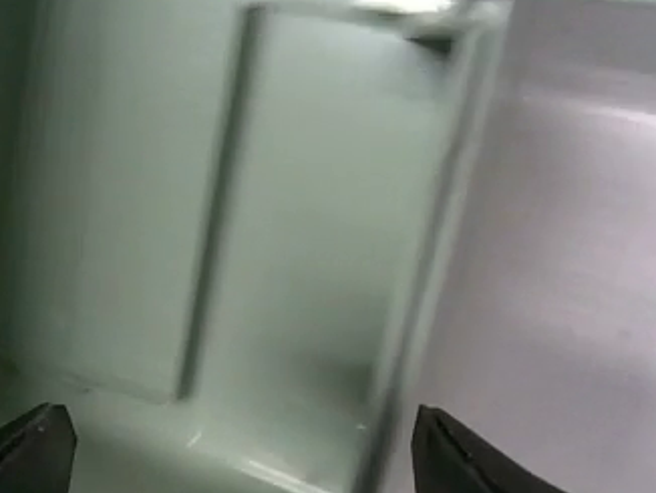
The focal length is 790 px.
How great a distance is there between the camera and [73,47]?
0.812 feet

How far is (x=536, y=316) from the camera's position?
0.216 m

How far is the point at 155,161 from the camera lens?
0.246m

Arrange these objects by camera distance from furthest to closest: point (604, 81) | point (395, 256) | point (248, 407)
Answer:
point (248, 407), point (395, 256), point (604, 81)

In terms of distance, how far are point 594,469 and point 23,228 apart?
198 mm

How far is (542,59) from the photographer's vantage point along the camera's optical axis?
20.5 cm

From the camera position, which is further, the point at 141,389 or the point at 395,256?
the point at 141,389

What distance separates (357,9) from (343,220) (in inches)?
2.24

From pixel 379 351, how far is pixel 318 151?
2.36 inches

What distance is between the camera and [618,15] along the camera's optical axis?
19.7cm

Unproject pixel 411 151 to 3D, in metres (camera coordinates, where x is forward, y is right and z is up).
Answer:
(0.219, 0.022, 0.025)

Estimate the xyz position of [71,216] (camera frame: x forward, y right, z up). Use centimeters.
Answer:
(26.0, -8.6, 1.0)

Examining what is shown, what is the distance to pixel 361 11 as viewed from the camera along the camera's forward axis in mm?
218

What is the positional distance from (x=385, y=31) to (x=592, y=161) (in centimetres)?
6.3

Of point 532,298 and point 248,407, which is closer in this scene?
point 532,298

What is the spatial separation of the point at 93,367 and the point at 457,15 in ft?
0.539

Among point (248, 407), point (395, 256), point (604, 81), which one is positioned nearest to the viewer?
point (604, 81)

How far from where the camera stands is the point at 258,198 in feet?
0.782

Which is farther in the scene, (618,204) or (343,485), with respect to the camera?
(343,485)

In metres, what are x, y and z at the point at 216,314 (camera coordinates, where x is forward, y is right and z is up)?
(0.251, -0.036, -0.022)

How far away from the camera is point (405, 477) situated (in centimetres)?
23.8

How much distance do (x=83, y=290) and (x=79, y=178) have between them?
38 millimetres

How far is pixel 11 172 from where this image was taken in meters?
0.265
